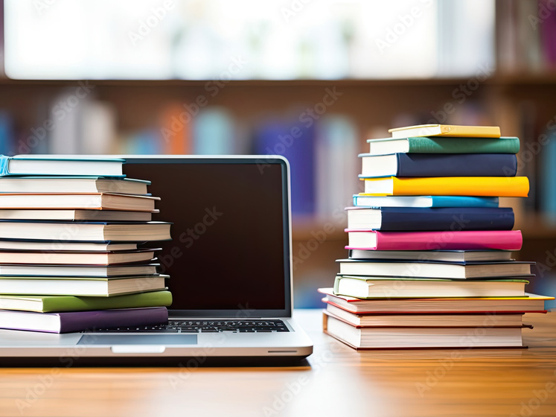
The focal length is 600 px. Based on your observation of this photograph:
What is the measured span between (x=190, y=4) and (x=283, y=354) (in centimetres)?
162

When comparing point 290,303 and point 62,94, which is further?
point 62,94

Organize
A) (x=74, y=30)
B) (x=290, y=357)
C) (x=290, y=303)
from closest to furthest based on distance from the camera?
(x=290, y=357) < (x=290, y=303) < (x=74, y=30)

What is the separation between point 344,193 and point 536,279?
78cm

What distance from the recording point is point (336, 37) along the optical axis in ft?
6.69

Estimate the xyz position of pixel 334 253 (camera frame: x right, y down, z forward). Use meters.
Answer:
(0.20, 0.16, 2.17)

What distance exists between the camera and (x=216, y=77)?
2004mm

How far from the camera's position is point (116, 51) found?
2.02 metres

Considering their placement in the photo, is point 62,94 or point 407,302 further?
point 62,94

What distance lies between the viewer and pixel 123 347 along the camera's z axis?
2.27 feet

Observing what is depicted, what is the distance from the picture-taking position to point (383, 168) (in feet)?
2.79

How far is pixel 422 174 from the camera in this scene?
822 mm

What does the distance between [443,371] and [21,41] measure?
1805mm

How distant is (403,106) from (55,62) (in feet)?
4.01

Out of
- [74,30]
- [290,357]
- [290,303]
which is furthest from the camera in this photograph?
[74,30]

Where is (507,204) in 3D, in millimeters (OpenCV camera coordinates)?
(792, -14, 2132)

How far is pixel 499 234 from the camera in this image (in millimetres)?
833

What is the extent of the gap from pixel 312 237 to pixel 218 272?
107 centimetres

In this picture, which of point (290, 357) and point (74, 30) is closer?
point (290, 357)

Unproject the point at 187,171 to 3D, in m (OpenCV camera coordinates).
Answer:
(-0.15, -0.06, 1.01)

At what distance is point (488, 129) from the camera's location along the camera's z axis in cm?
83

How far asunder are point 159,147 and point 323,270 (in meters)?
0.73

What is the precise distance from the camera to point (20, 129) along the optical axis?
2029mm
